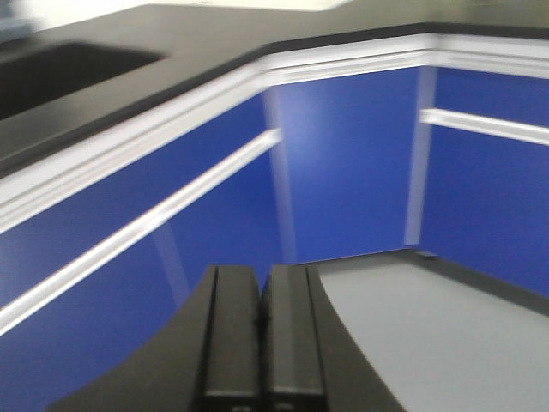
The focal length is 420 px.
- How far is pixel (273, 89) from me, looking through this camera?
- 93.8 centimeters
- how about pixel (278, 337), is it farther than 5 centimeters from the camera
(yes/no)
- Yes
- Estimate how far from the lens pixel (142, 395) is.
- 6.7 centimeters
